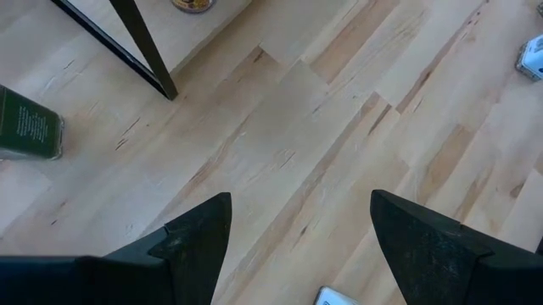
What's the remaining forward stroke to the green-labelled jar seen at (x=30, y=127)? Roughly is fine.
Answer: about 103 mm
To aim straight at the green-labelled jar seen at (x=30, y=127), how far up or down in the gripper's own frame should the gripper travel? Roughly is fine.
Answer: up: 5 mm
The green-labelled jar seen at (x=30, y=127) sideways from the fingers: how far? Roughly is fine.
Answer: left: 194 mm
